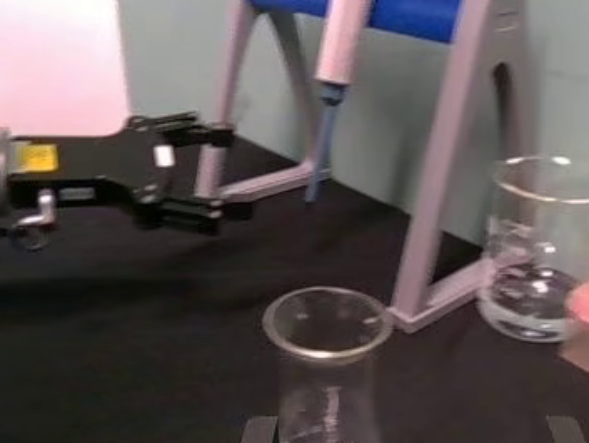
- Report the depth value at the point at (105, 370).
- That's 45.1 centimetres.
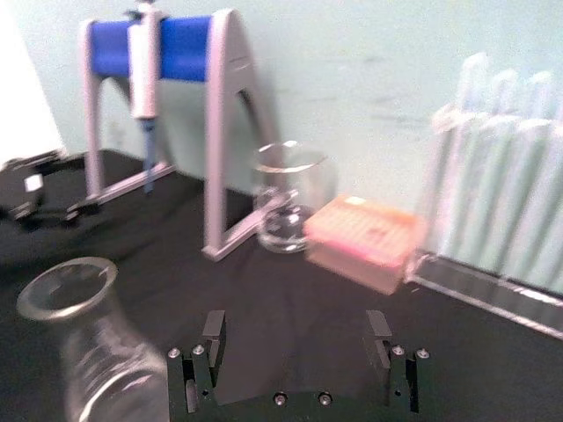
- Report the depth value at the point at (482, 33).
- That's 29.9 centimetres.
